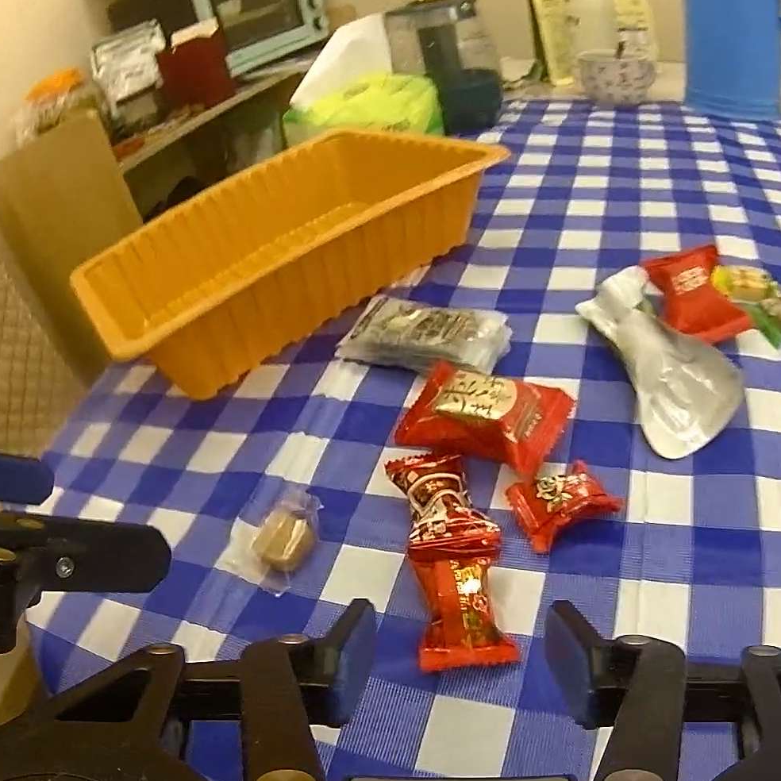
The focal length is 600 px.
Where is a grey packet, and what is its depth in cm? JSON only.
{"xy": [429, 331], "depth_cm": 29.7}
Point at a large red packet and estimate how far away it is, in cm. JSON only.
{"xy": [483, 414], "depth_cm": 23.8}
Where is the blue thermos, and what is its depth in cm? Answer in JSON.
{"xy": [739, 17], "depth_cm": 47.0}
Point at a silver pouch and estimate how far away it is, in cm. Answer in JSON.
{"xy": [674, 382], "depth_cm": 25.2}
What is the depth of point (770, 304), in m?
0.284
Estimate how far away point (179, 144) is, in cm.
116.3
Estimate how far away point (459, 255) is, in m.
0.386
